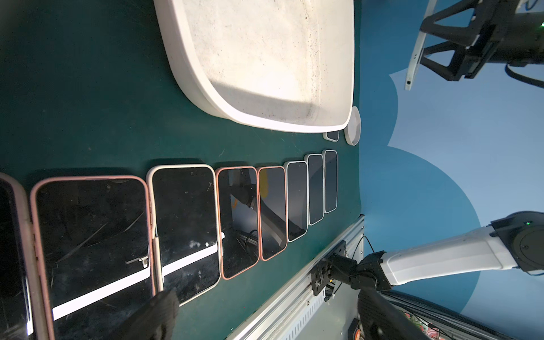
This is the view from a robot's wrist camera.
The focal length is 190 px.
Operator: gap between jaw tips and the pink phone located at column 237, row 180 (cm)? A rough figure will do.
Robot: 19 cm
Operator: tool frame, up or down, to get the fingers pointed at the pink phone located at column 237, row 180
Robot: down
